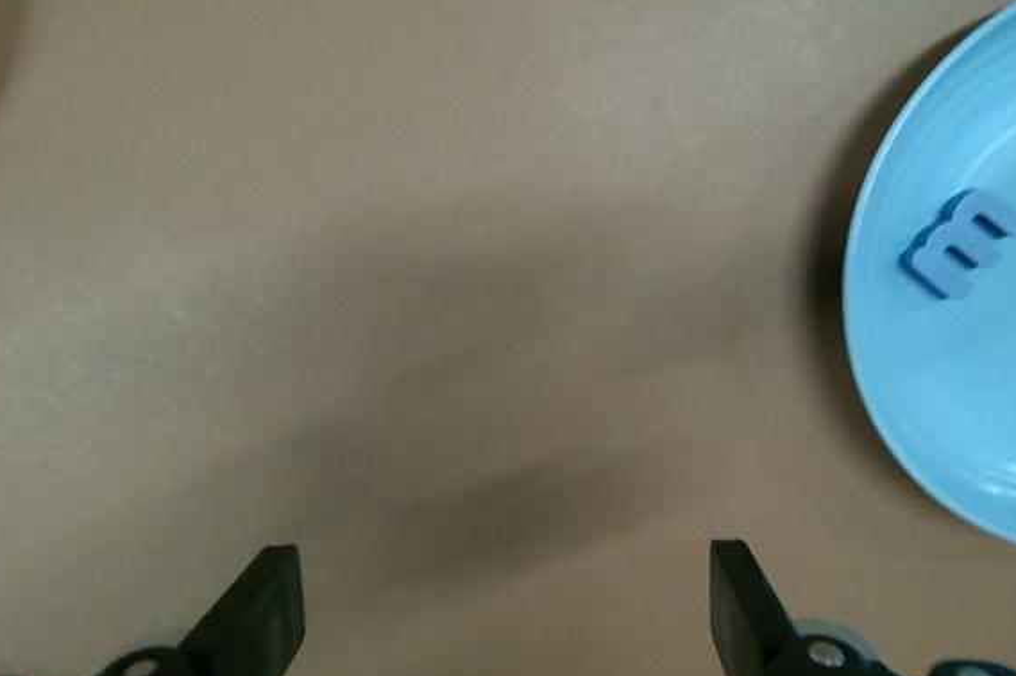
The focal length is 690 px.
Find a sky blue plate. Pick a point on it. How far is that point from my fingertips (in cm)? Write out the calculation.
Where the fingertips would meet: pixel (507, 551), depth: about 16.4 cm
Sky blue plate: pixel (979, 405), depth: about 24.8 cm
Ahead = object depth - fingertip depth = 24.8 - 16.4 = 8.4 cm
Right of the fingertips: about 16.5 cm
Down from the fingertips: about -2.2 cm
Total distance = sqrt(ahead^2 + right^2 + down^2) = sqrt(8.4^2 + 16.5^2 + (-2.2)^2) = 18.6 cm
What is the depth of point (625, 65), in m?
0.238
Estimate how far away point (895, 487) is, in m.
0.261
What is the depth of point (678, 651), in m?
0.275
